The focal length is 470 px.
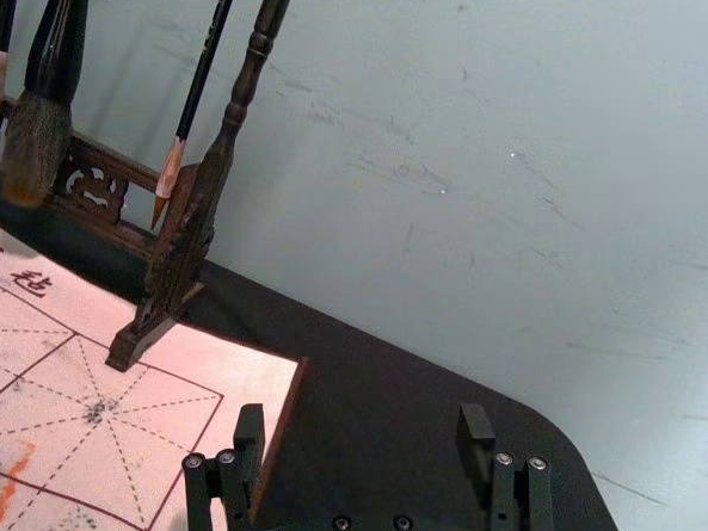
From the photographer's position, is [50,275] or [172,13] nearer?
[50,275]

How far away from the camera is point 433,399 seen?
40.2cm

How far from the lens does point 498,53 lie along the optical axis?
371 millimetres

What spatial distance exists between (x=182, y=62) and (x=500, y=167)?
0.281m

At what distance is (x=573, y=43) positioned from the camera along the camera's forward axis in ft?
1.199

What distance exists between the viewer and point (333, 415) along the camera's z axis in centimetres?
32.7

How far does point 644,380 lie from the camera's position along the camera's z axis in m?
0.454

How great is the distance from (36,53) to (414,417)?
13.51 inches

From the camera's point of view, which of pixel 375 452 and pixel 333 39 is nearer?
pixel 375 452

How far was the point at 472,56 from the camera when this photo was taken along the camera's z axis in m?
0.373

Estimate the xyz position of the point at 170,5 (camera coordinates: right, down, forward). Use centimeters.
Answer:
(-14.8, -21.0, 37.3)

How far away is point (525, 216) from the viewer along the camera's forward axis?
0.412m

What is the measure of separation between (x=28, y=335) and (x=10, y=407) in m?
0.053

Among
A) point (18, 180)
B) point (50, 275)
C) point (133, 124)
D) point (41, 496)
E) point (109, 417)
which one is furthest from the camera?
point (133, 124)

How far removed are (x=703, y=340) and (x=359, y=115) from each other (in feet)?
1.228

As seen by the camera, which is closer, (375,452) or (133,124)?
(375,452)

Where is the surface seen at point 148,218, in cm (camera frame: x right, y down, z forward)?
(-19.0, -4.3, 42.9)

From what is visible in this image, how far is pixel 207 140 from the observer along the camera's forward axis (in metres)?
0.405

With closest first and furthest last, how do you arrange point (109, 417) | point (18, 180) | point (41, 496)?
point (41, 496) < point (109, 417) < point (18, 180)

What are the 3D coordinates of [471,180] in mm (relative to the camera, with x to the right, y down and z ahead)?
(100, -72, 404)

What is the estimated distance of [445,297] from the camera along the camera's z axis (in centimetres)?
44.0

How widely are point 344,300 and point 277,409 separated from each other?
0.522ft

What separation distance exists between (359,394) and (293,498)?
0.115 meters
